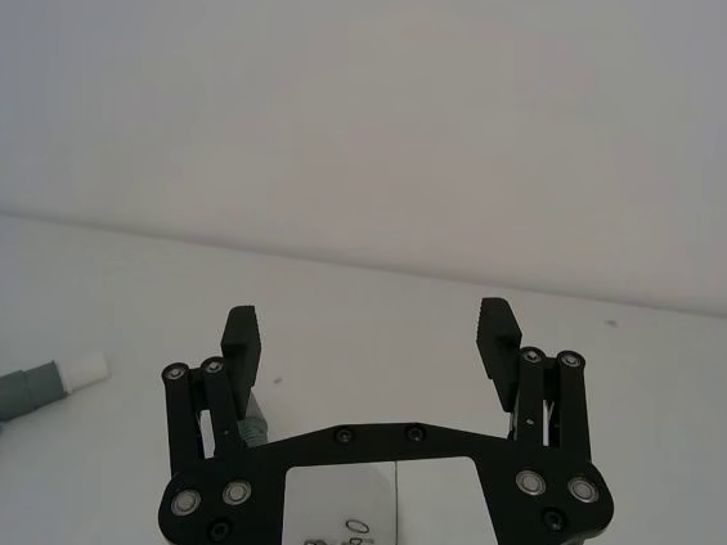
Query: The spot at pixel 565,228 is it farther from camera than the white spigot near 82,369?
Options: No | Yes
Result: Yes
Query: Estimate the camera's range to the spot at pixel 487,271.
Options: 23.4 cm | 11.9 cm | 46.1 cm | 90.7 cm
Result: 46.1 cm
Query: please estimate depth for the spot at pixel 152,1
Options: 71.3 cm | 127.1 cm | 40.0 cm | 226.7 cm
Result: 40.0 cm
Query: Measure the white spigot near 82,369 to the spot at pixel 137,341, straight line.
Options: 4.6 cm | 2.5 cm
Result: 4.6 cm
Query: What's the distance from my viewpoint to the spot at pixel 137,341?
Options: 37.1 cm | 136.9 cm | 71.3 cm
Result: 37.1 cm
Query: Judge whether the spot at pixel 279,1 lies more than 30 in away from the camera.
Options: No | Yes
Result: No
